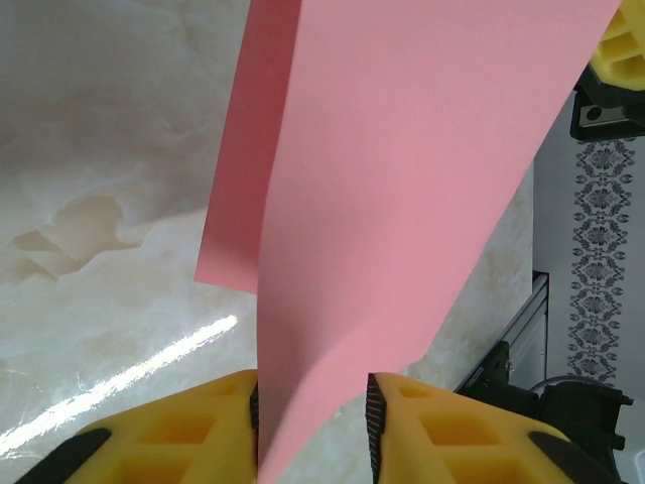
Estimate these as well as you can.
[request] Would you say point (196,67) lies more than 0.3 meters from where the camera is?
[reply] No
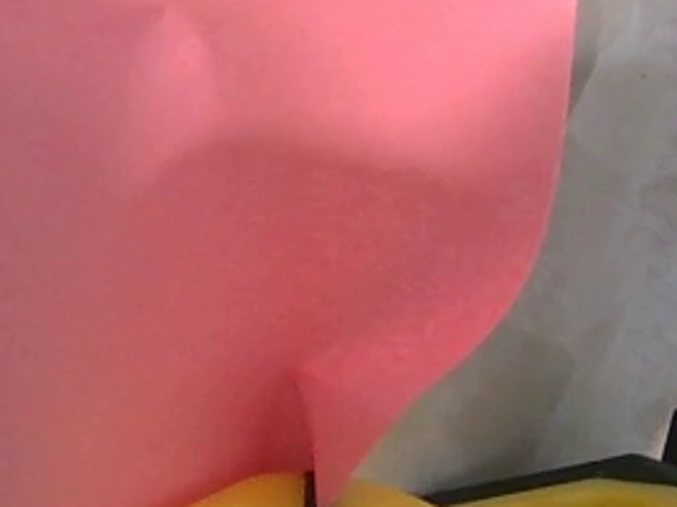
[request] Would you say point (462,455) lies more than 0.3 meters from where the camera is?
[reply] No
